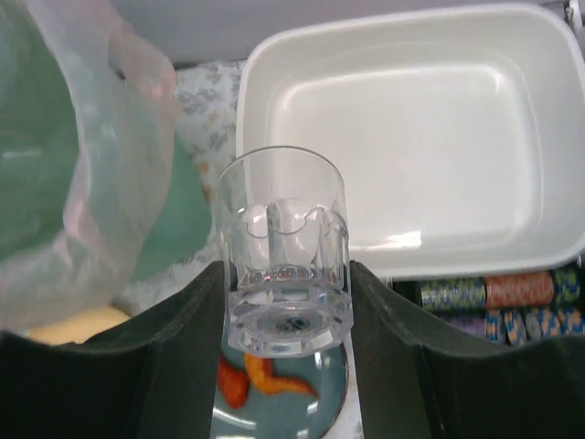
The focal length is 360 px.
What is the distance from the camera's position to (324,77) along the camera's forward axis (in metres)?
0.459

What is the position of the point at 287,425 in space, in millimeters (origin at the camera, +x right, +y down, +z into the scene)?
(-6, 237, 419)

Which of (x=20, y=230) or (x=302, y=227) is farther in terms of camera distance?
(x=20, y=230)

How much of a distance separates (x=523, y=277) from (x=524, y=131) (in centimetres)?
17.7

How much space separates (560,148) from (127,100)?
0.427 meters

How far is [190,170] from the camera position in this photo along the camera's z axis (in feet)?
1.428

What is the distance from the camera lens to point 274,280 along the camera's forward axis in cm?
12.6

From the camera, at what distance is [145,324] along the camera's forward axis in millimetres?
83

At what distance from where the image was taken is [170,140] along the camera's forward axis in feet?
0.950

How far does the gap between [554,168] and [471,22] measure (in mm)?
185

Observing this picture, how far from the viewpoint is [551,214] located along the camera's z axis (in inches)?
15.43

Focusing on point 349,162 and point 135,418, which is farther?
point 349,162

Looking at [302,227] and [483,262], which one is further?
[483,262]

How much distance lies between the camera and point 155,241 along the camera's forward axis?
0.324 metres

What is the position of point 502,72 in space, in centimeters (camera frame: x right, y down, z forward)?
(25.5, -18.3, 43.2)

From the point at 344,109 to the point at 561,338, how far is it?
455 mm

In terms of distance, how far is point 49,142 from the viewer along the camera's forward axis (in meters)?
0.380

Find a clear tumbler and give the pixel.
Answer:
(285, 248)
